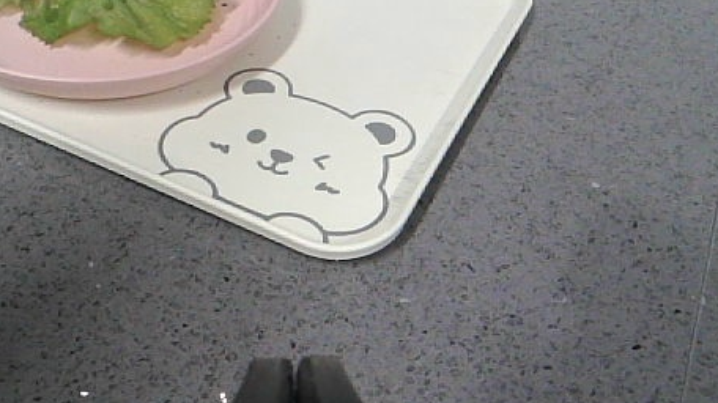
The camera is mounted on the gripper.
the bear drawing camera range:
382 millimetres
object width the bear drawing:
105 millimetres
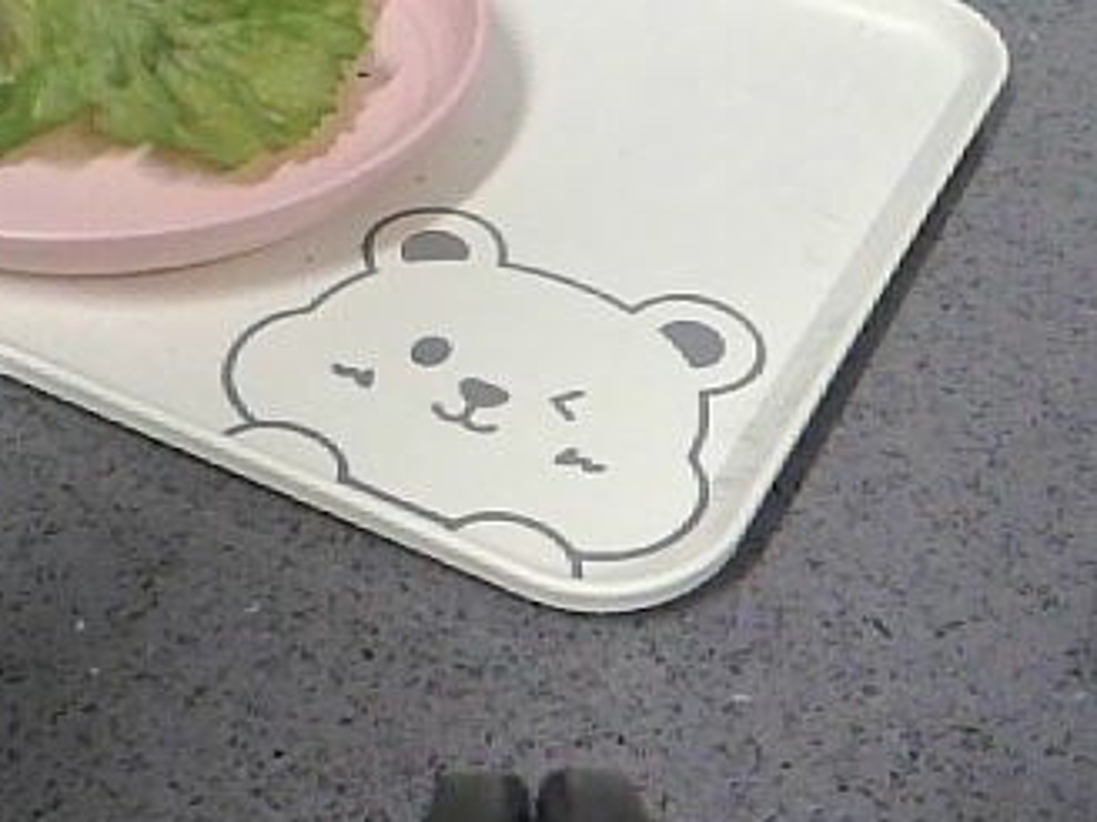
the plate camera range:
412 millimetres
